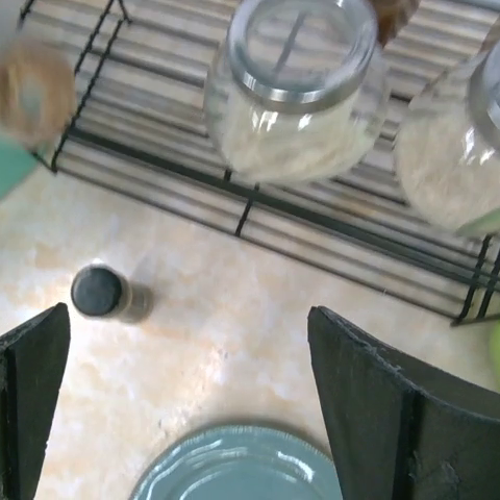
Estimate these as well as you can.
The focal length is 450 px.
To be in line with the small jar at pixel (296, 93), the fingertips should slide 4.8cm right.
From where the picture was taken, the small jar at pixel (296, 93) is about 20.4cm away.
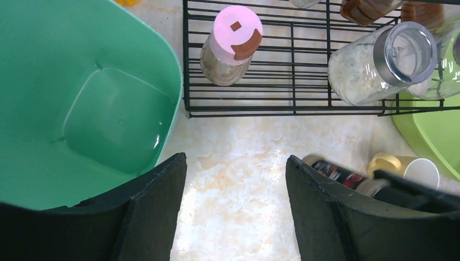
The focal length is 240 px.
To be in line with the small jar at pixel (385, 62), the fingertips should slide 16.2cm right.
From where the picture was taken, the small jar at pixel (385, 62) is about 24.8cm away.
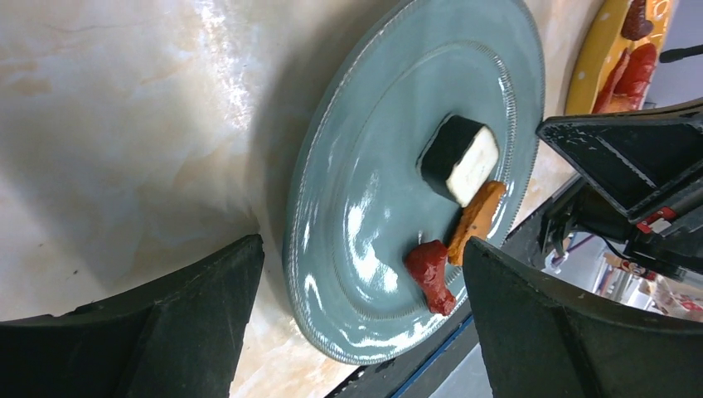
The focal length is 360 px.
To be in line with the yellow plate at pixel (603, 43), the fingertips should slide 20.8cm right.
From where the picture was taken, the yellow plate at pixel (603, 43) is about 29.9cm away.
